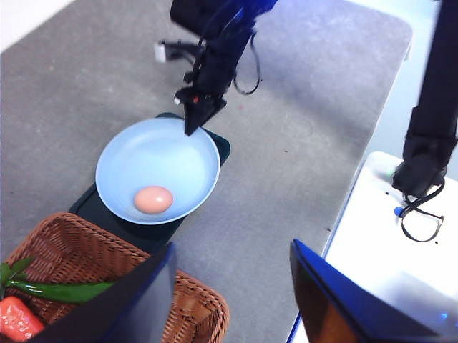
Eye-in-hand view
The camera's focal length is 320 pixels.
For the pinkish-brown egg located at x=153, y=199, the width is 6 centimetres.
The wicker basket located at x=203, y=304 lies at roughly 42 centimetres from the camera.
Measured from the camera, the farther of the black tray located at x=224, y=147 and the pinkish-brown egg located at x=153, y=199 is the black tray.
